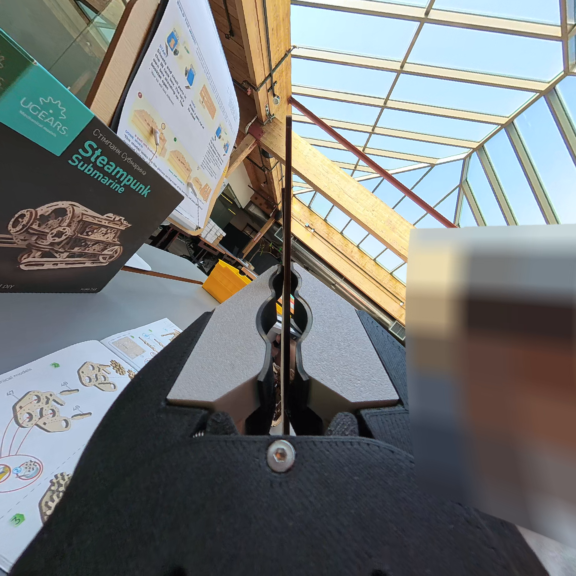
1. Distance of the laser-cut wooden parts sheet at <288, 202> from camera < 9 cm? Yes or no?
No.
2. Roughly how far is the laser-cut wooden parts sheet at <288, 202> from the surface at <436, 10> in the actual scene? (in cm) Tell me briefly.
Just about 537 cm.
3. please estimate depth for the surface at <130, 67>
(in cm) Tell me briefly.
30 cm from the camera.
4. 200 cm — is the surface at <436, 10> closer than that to the camera? Yes or no?
No.
5. What's the distance from my viewpoint to the surface at <53, 38>? (in cm) Tell me briefly.
Looks like 285 cm.
6. Could you estimate how far the surface at <126, 301> is from the camera? (in cm) Tell me briefly.
I'd estimate 35 cm.
7. depth of the surface at <249, 89>
(in cm) Tell me briefly.
389 cm or so.
